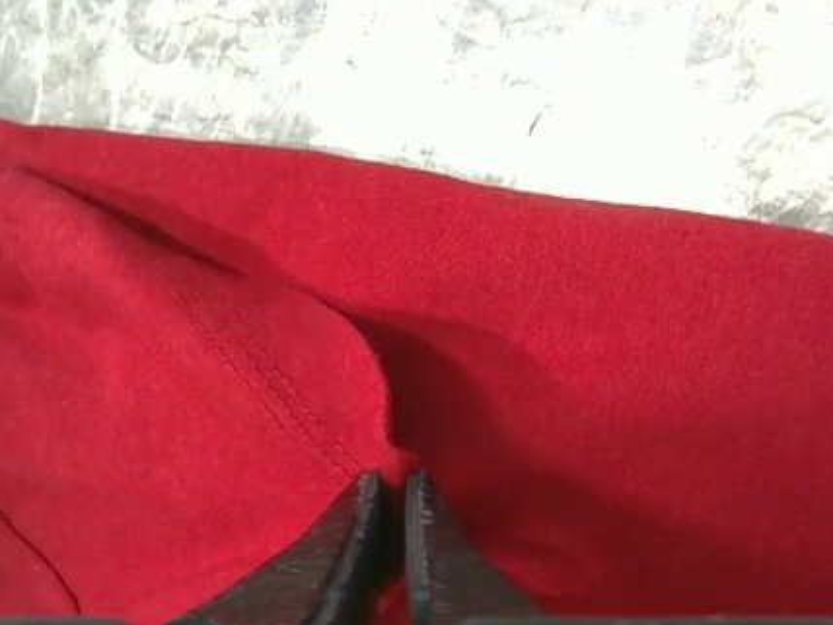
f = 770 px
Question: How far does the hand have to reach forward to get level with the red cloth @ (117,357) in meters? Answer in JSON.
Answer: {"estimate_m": 0.052}

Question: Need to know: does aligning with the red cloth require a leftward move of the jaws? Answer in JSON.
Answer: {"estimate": true}

